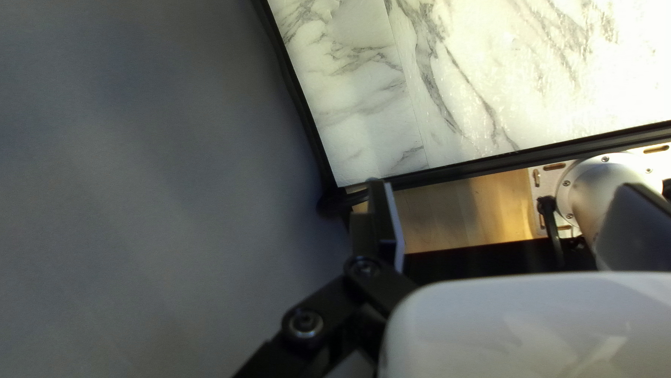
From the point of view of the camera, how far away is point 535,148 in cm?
53.1

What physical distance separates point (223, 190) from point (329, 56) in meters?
0.26

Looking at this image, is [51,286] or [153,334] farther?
[153,334]

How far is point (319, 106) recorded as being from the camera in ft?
1.93

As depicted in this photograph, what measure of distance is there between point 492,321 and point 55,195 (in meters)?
0.30

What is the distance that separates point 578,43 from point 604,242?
421 mm

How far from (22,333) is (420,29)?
507mm

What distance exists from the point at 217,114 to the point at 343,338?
1.301ft

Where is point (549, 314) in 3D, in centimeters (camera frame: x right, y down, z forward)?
(3.9, 2.1, 6.9)

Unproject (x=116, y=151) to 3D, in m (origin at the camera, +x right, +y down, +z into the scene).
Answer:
(-0.185, -0.039, 0.317)

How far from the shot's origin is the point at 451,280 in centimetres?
64.3

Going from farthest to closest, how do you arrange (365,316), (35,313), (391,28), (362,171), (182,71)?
(362,171), (391,28), (182,71), (35,313), (365,316)

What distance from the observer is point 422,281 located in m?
0.67

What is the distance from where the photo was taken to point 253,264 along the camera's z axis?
458mm

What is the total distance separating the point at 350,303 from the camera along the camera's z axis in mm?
98

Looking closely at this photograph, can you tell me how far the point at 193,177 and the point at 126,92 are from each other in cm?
9.9

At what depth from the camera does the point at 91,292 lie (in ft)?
0.92

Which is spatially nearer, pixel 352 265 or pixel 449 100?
pixel 352 265

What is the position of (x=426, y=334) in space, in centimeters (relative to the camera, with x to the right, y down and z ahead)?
(1.6, 2.4, 6.8)

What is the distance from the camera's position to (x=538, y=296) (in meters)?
0.07

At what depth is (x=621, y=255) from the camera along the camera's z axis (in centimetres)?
13.6

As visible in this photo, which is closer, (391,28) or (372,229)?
(372,229)

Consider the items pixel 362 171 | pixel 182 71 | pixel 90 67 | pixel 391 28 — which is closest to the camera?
pixel 90 67
